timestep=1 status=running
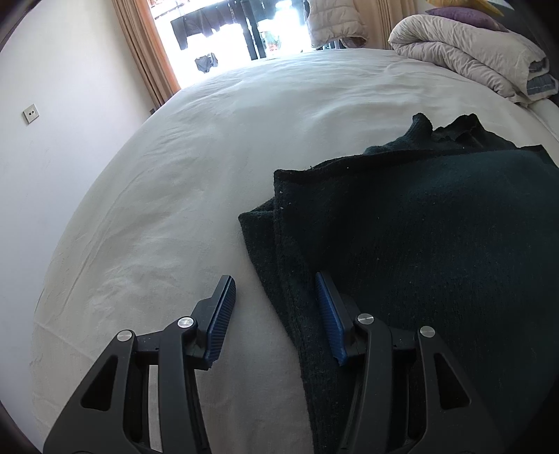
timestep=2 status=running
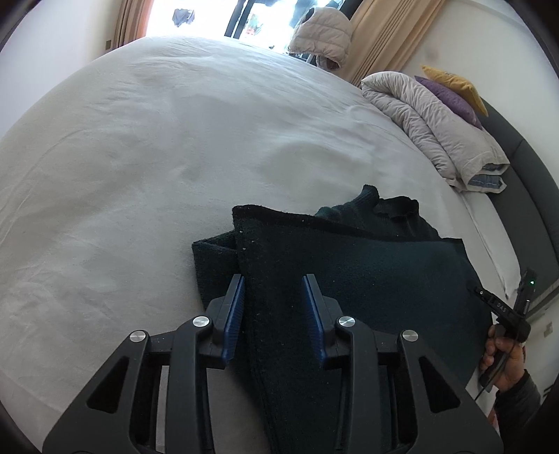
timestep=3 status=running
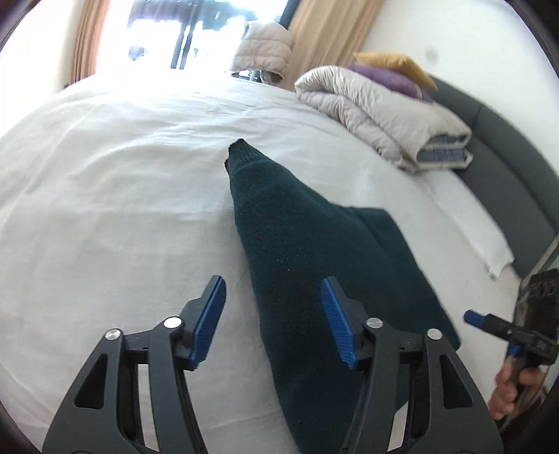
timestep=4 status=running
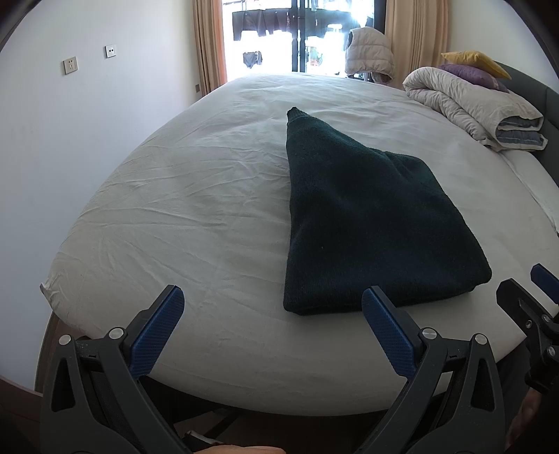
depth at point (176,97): 153.7 centimeters.
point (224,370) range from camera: 14.1 centimeters.
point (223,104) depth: 56.8 centimeters.
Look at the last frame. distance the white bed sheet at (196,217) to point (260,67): 372.1 centimeters.
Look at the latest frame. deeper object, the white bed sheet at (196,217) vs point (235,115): Point (235,115).
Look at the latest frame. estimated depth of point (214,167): 32.1 centimeters.
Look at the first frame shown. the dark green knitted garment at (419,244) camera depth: 11.6 centimeters.
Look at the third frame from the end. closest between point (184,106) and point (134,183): Point (134,183).
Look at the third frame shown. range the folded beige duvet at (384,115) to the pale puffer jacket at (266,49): 138.8 centimeters.
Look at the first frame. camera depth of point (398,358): 6.1 centimeters.
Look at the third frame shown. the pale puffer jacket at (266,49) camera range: 145.8 centimeters.
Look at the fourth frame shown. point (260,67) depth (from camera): 290.4 centimeters.
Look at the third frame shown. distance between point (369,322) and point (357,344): 1.1 centimeters.
